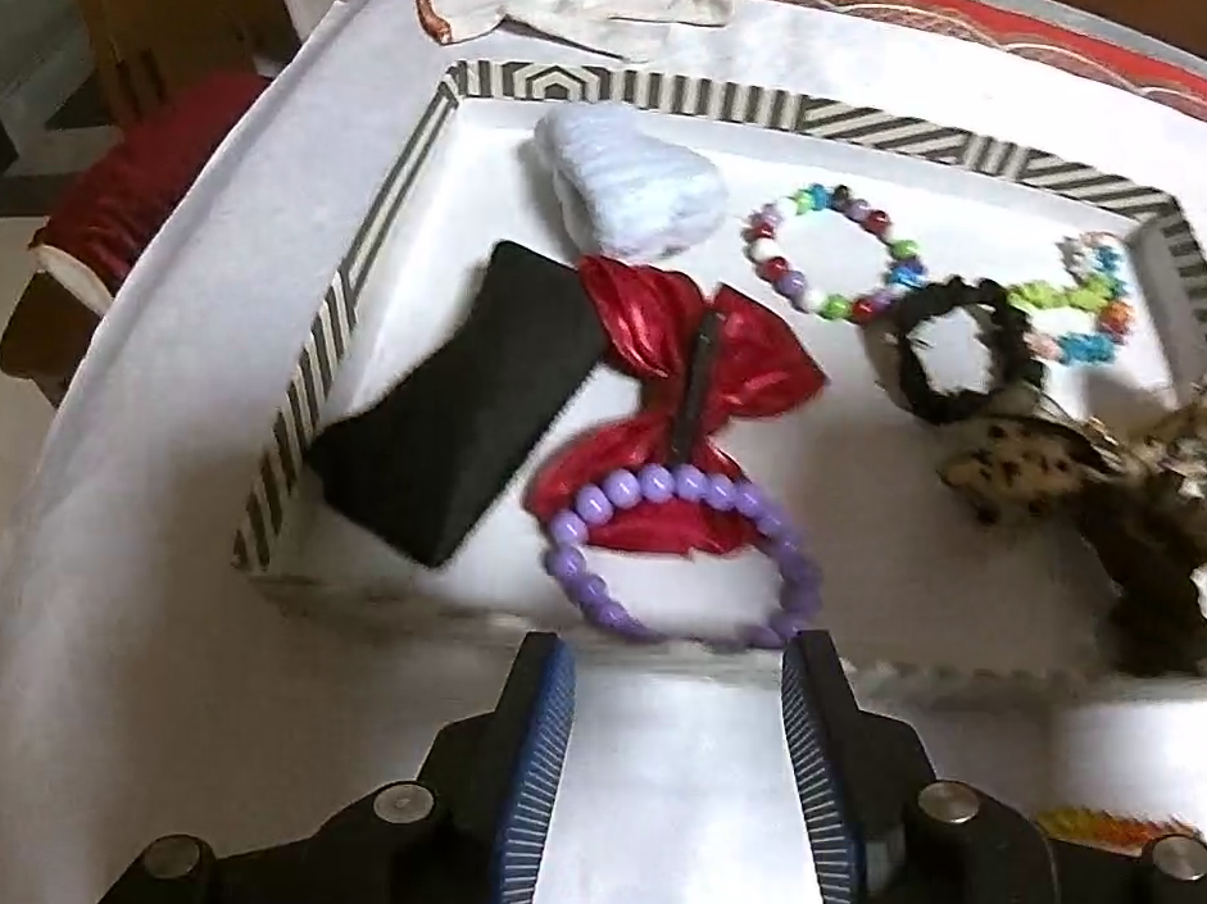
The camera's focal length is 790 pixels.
In the photo, is the black case at [462, 412] right or left of the red bow at [668, 375]?
[A] right [B] left

B

From the camera's view, to reach the black case at [462, 412], which way must the black scrunchie travel horizontally?
[A] left [B] right

A

The white puff is the goal: which vertical direction on screen gets the leopard bow at [1116, 462] there?
[A] down [B] up

B

The leopard bow at [1116, 462] stays where it is. Does the striped-rim tray at [371, 258] need to move up or down in the image to get there?
[A] down [B] up

A

Where the striped-rim tray at [371, 258] currently is, that's where the black scrunchie at [962, 349] should go; what's the move in the camera's left/right, up/down and forward/back directions?
[A] left 21 cm, up 3 cm and back 4 cm [B] right 21 cm, down 3 cm and back 4 cm [C] left 21 cm, down 3 cm and back 4 cm [D] right 21 cm, up 3 cm and back 4 cm

A

Based on the image, is the white puff more than 3 cm across?
[A] Yes [B] No

A

